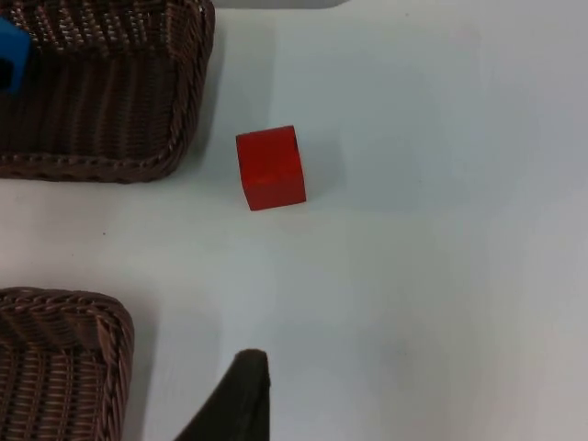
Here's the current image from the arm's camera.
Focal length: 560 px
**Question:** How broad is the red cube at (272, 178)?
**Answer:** About 1.9 inches across.

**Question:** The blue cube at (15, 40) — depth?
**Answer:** About 17.9 inches from the camera.

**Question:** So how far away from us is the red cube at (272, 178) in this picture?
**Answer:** 17.4 inches or so.

